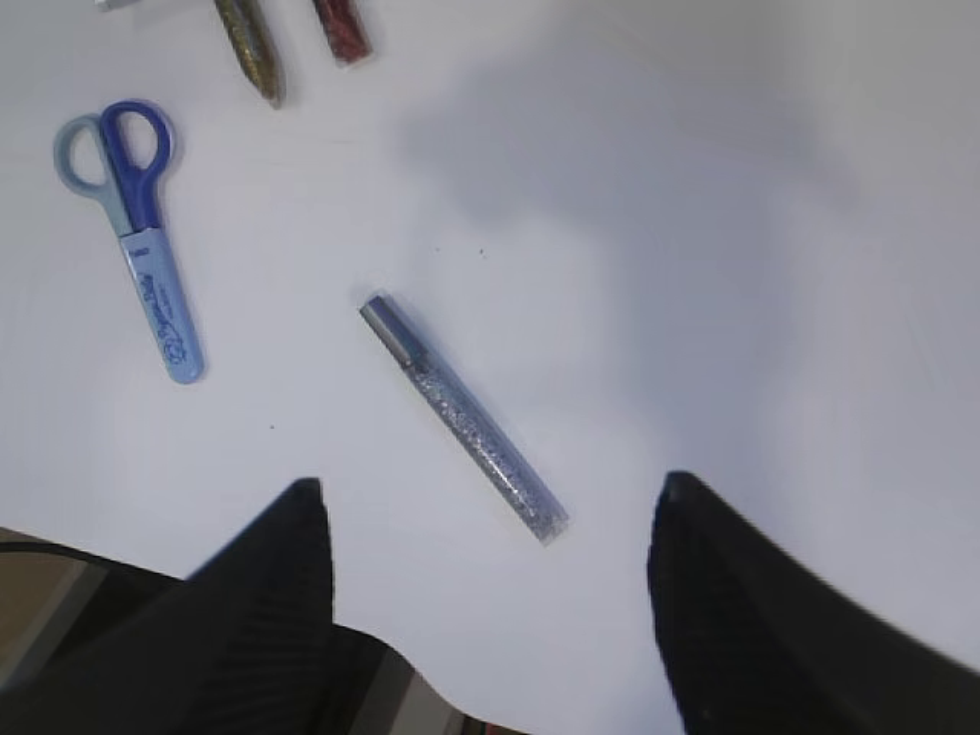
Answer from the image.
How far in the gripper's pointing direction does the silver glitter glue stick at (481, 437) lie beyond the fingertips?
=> Around 17.4 centimeters
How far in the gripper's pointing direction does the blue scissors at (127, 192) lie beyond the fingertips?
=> Around 22.6 centimeters
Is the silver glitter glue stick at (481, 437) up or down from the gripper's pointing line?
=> Down
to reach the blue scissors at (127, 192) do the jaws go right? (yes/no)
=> No
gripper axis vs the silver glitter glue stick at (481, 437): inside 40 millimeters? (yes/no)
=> No
